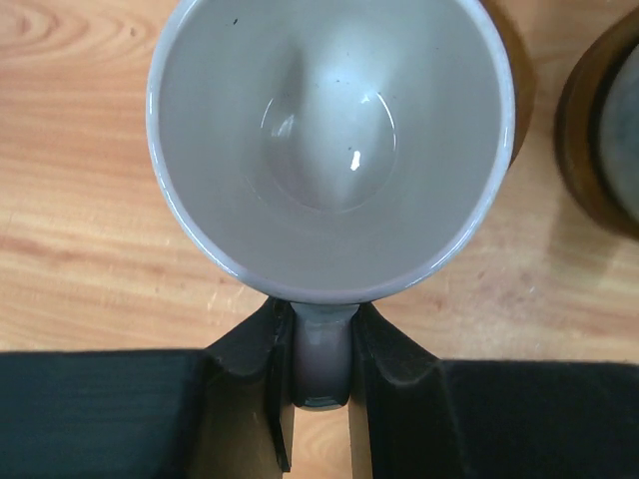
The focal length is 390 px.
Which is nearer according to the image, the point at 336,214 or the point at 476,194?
the point at 476,194

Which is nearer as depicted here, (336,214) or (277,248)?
(277,248)

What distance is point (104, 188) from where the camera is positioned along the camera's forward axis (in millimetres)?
211

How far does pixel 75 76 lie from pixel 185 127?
158 millimetres

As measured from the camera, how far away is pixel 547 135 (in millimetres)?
177

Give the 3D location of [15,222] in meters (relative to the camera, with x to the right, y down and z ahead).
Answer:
(-0.179, -0.012, 0.222)

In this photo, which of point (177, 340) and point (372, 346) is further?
point (177, 340)

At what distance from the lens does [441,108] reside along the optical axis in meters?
0.106

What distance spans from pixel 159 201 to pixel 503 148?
0.178 metres

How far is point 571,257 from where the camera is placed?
183mm

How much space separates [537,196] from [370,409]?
0.507 ft

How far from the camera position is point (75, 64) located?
0.667 ft

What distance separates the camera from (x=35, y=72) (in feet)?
0.679

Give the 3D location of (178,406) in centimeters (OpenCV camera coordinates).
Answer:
(-1.4, 1.5, 3.6)

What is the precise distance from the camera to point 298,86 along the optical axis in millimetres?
127

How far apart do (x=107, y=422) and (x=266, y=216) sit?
0.295 feet

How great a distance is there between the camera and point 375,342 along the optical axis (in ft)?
0.289
